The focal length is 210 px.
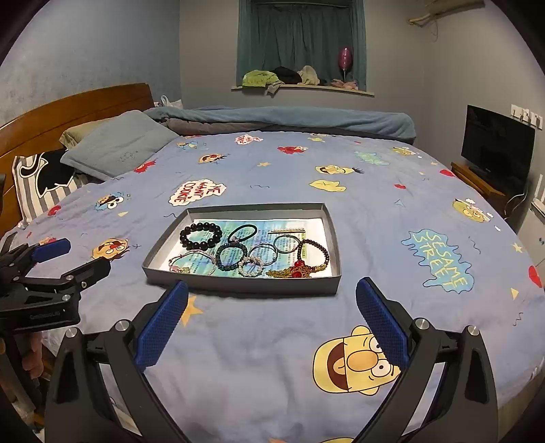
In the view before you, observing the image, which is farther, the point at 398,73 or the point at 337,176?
the point at 398,73

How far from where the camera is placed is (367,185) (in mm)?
539

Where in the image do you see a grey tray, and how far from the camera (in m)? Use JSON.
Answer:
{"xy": [245, 285], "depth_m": 0.262}

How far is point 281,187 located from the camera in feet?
1.801

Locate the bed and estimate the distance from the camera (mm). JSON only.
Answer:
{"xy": [273, 358], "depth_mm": 203}

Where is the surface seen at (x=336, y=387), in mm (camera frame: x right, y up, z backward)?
(73, -177, -166)

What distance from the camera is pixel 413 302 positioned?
0.755 feet

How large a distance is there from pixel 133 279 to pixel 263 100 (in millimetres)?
2328

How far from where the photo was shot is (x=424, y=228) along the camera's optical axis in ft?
1.179

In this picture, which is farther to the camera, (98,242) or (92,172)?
(92,172)

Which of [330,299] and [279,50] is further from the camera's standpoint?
[279,50]

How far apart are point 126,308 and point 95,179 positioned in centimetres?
79.6

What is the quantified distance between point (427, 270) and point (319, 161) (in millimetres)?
552

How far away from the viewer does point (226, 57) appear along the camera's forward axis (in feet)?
5.880

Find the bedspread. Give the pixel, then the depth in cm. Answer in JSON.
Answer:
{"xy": [273, 341], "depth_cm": 21.8}

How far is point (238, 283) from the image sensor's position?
0.858ft

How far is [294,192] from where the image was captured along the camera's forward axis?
1.705ft

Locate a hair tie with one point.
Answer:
[243, 232]

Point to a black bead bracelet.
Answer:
(201, 235)

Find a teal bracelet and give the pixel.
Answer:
(232, 257)

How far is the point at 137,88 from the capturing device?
49.27 inches

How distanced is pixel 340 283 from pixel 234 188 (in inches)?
15.62

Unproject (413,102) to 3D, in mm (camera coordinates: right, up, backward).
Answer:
(1687, 1423, -1723)
